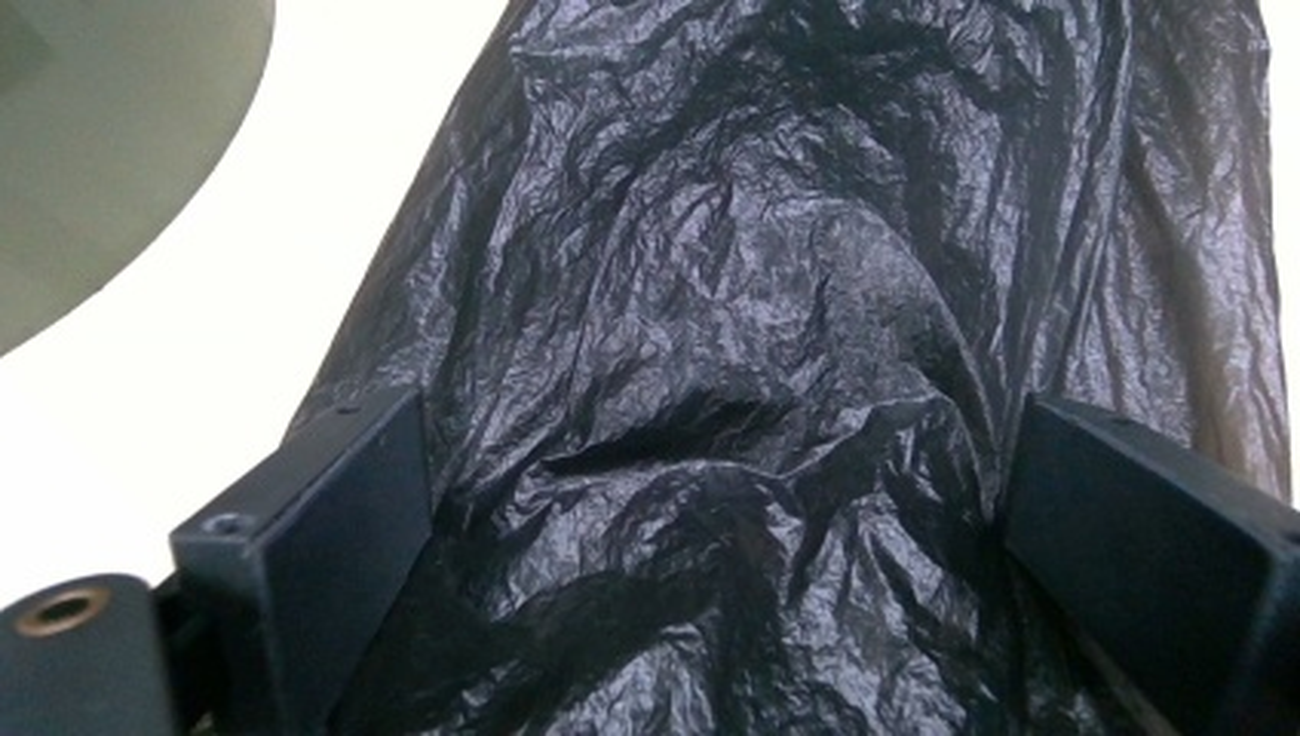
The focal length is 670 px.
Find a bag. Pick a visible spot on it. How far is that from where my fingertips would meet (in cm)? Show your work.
Where the fingertips would meet: at (701, 406), depth ~ 11.2 cm
Bag: at (764, 308), depth ~ 10.3 cm
Forward = object depth - fingertip depth = 10.3 - 11.2 = -0.9 cm
Right of the fingertips ~ 0.9 cm
Down from the fingertips ~ -1.6 cm
Distance = sqrt(forward**2 + right**2 + down**2) = sqrt((-0.9)**2 + 0.9**2 + (-1.6)**2) = 2.0 cm
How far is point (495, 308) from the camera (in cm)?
10.0
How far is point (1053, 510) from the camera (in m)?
0.083
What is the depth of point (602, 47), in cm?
12.5
